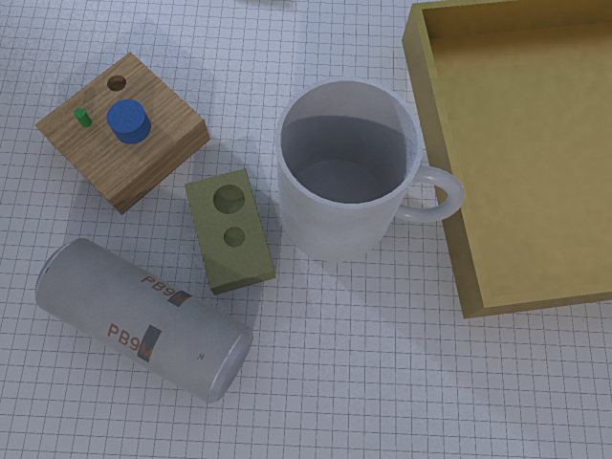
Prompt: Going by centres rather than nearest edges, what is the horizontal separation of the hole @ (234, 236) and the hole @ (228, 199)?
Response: 0.03 meters.

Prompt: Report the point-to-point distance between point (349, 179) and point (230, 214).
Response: 0.09 meters.

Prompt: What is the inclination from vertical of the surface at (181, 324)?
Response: 77 degrees.

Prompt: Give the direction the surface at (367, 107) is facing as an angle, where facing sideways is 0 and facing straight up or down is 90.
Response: 0 degrees.

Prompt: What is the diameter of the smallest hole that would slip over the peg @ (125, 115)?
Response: 0.03 meters.

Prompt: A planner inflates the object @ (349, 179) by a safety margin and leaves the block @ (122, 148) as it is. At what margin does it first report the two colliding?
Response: 0.07 meters.

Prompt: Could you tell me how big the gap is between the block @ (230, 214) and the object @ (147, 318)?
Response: 0.01 meters.

